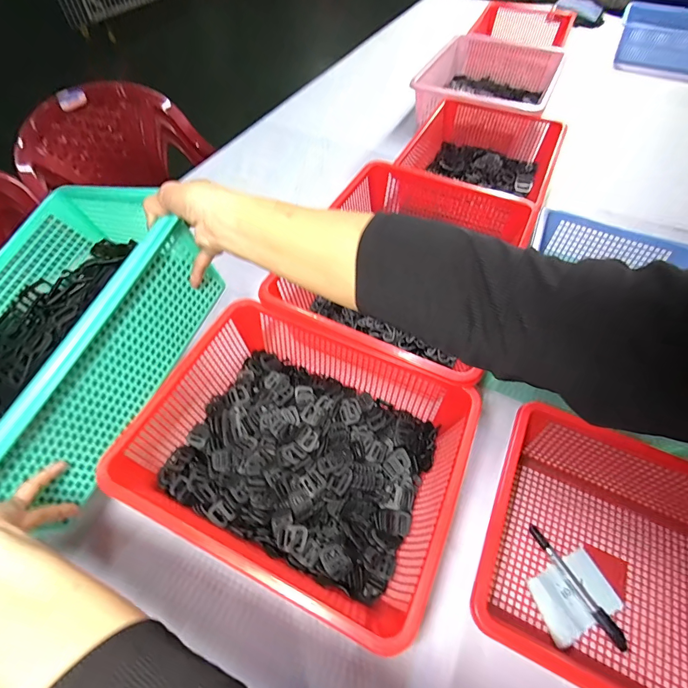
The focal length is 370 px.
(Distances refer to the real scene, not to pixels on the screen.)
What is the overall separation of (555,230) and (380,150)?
615 mm

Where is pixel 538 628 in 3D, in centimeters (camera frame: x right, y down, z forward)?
(20.7, 30.3, 39.8)

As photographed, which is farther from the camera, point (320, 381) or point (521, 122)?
point (521, 122)

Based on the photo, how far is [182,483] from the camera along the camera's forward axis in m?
0.457

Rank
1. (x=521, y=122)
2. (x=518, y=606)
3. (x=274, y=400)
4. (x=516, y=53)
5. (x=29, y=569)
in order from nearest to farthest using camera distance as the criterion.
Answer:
1. (x=29, y=569)
2. (x=518, y=606)
3. (x=274, y=400)
4. (x=521, y=122)
5. (x=516, y=53)

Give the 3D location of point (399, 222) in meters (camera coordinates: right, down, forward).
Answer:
(0.037, -0.082, 0.251)

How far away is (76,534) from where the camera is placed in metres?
0.449

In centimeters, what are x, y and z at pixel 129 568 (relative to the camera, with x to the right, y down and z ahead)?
(-24.9, 26.0, 43.3)

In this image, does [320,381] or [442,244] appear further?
[320,381]

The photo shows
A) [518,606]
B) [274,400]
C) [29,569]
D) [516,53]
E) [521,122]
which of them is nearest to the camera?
[29,569]

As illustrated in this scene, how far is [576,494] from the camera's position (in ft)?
1.566

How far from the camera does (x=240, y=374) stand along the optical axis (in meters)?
0.557

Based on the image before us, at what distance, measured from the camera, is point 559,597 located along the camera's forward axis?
1.335 feet

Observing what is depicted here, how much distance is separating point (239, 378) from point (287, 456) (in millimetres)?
148

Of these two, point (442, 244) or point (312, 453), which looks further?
point (312, 453)

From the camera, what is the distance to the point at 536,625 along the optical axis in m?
0.400

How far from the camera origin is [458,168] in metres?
0.862

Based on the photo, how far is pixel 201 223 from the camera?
12.97 inches

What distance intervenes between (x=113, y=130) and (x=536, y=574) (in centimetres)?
141.8

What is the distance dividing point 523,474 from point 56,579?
0.488 m

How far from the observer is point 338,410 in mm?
517

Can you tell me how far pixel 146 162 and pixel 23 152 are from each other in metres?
0.313

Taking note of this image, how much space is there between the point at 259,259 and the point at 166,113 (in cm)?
116.5
